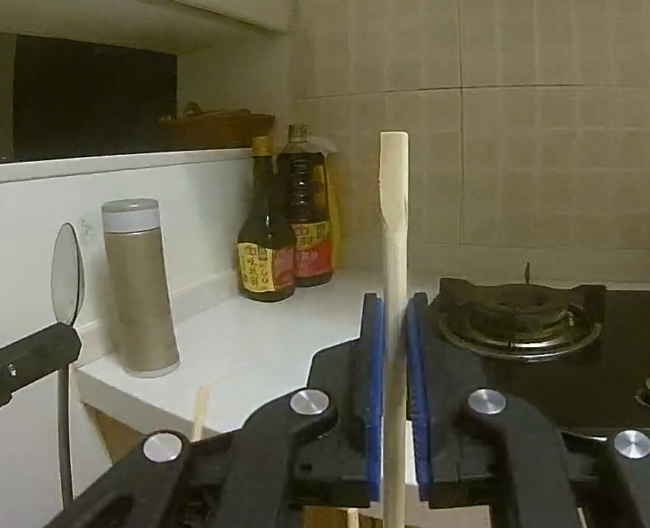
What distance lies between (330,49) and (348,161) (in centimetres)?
24.1

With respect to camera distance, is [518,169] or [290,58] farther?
[290,58]

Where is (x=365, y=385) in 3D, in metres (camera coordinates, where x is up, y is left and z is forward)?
(-0.024, -0.007, 0.089)

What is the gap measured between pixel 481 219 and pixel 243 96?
583 mm

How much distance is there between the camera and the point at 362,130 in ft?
3.00

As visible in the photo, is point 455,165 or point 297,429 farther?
point 455,165

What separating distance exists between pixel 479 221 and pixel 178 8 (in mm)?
672

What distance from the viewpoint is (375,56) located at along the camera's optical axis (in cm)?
86.3

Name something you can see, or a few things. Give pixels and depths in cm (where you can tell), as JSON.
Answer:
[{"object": "pale wooden chopstick", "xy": [395, 236]}, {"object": "white counter", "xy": [261, 342], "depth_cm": 62.8}, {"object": "beige thermos", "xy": [139, 285], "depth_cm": 50.5}]

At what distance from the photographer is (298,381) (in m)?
0.52

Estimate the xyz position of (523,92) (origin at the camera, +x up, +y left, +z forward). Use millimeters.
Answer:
(305, -354, 749)

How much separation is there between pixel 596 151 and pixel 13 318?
0.92m

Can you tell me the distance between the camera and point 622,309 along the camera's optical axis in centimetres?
59.5

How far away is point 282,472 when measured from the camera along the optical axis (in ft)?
0.23

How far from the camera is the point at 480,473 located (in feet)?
0.23

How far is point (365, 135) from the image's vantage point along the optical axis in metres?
0.91

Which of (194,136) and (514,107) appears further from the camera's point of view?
(194,136)

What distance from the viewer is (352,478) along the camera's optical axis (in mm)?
74
